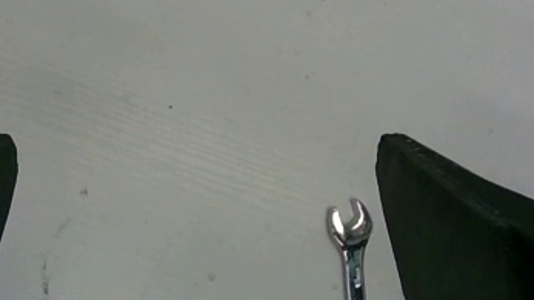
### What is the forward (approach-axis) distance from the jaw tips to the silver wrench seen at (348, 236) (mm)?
87 millimetres

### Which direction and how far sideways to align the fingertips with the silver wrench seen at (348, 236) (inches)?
3.6 inches to the right

